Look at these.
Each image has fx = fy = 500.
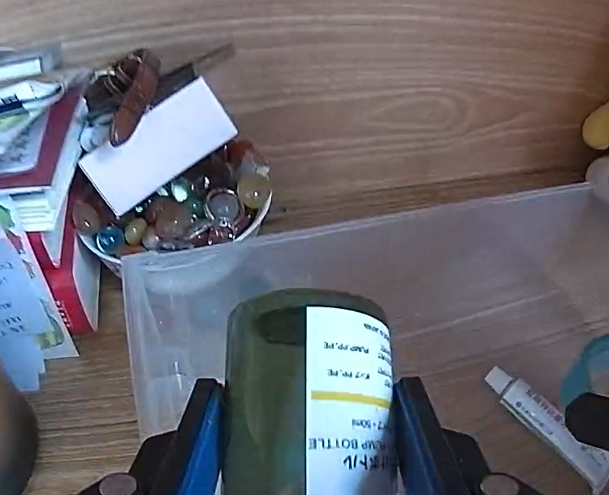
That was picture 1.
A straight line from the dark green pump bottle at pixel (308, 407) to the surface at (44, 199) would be 5.9 in long.
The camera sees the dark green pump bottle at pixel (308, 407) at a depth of 3.8 in.
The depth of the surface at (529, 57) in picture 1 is 12.6 in.
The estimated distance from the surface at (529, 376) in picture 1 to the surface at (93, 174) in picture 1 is 9.5 in.
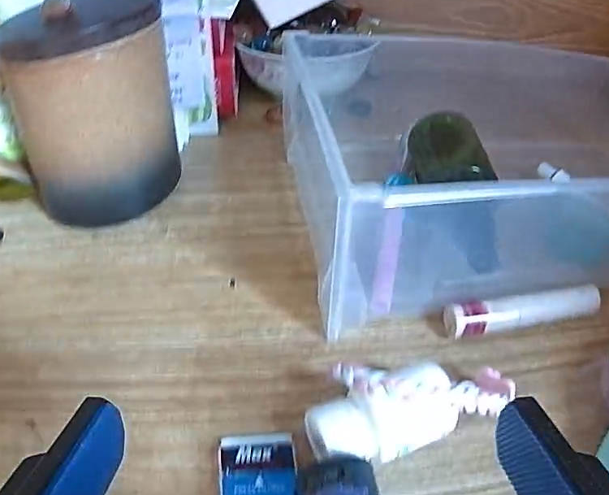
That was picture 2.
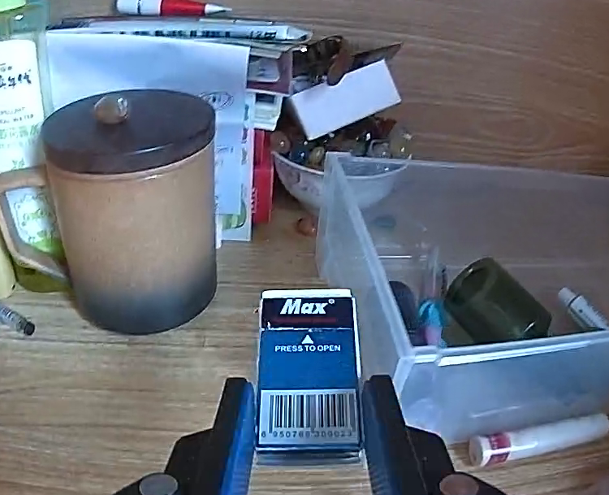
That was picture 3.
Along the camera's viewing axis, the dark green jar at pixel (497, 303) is 10.0 in out.
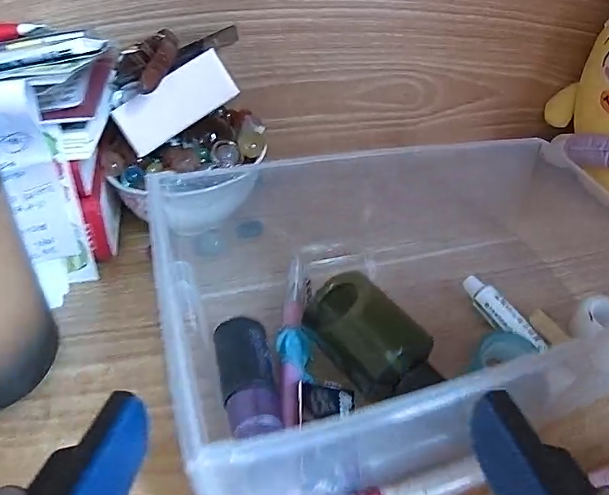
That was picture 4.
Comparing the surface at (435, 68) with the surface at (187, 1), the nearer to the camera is the surface at (187, 1).
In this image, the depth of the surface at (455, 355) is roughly 9.9 in.
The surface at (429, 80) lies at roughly 15.3 in from the camera.
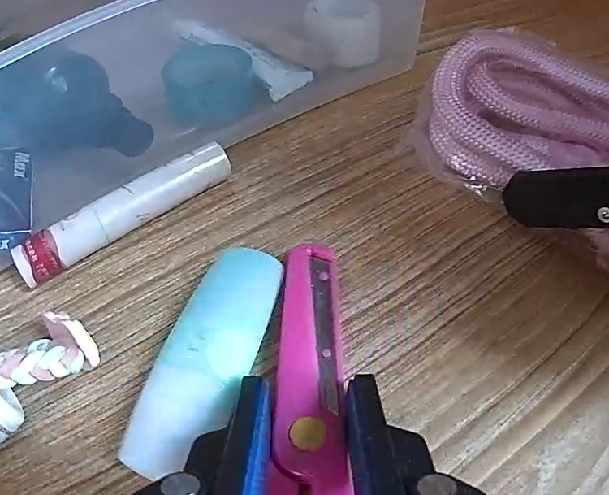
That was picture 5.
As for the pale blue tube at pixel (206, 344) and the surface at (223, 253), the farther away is the surface at (223, 253).
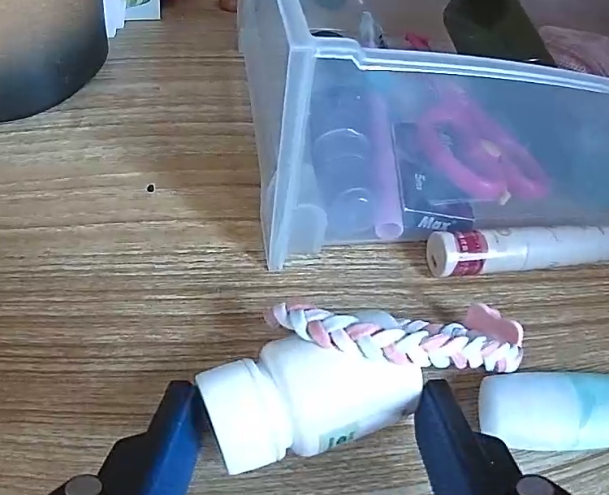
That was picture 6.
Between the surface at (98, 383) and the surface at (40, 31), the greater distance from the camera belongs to the surface at (40, 31).
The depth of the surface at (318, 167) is 5.0 in.
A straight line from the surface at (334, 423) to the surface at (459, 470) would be 1.2 in long.
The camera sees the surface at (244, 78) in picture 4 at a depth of 13.8 in.
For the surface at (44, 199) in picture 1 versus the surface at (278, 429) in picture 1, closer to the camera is the surface at (278, 429) in picture 1.
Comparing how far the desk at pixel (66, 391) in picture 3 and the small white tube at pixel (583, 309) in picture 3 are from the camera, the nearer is the desk.
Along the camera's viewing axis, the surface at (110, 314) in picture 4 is 10.6 in out.
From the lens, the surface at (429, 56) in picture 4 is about 14.7 in away.
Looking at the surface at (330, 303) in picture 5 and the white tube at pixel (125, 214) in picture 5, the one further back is the white tube at pixel (125, 214) in picture 5.
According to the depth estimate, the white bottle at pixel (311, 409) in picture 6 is 3.9 in from the camera.
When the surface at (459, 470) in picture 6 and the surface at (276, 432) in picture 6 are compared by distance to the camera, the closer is the surface at (459, 470) in picture 6.
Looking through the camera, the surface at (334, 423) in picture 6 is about 4.0 in away.
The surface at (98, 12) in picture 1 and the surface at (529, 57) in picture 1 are 11.3 in apart.
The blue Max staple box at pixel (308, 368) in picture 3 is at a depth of 4.7 in.
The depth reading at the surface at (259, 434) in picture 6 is 3.9 in.
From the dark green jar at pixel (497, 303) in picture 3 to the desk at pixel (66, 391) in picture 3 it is 9.1 in.
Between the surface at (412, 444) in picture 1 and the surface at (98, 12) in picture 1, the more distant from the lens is the surface at (98, 12) in picture 1.
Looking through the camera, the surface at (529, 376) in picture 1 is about 9.4 in away.
